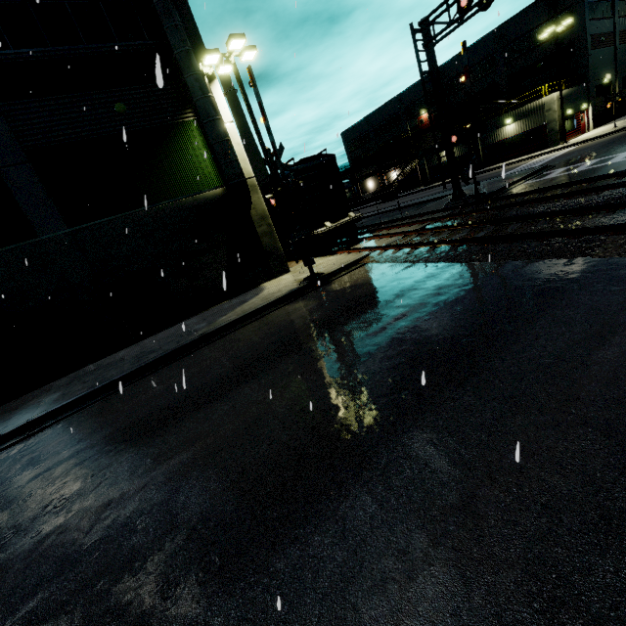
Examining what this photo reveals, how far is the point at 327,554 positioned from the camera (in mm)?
2852

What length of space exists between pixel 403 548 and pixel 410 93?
6246 cm

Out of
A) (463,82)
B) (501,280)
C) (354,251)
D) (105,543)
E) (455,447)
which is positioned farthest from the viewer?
(463,82)

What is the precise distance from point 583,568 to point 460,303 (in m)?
5.08

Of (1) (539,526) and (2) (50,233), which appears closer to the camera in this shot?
(1) (539,526)

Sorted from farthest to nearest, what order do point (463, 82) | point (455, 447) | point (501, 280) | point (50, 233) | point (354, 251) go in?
point (463, 82)
point (354, 251)
point (50, 233)
point (501, 280)
point (455, 447)

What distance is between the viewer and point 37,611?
3332 mm

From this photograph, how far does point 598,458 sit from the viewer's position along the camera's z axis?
2809mm

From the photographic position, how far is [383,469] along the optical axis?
3.49m

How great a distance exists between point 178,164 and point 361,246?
9272mm

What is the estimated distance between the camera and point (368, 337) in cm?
668

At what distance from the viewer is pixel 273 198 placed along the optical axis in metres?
12.4

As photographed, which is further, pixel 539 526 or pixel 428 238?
pixel 428 238

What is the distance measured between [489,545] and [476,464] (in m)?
0.79

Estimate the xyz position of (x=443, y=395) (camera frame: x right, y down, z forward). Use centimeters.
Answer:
(177, 112, 425)

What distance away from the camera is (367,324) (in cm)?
738

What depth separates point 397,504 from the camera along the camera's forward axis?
10.0ft

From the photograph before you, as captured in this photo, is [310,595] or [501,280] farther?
[501,280]

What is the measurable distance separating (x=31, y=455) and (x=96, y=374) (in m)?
4.01

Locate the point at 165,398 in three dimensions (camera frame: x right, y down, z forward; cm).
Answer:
(-349, 203, 743)

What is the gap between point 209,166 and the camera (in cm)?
1434

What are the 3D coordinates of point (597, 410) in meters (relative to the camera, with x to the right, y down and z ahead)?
(2.95, 1.01, 3.25)

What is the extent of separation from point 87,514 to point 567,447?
612cm
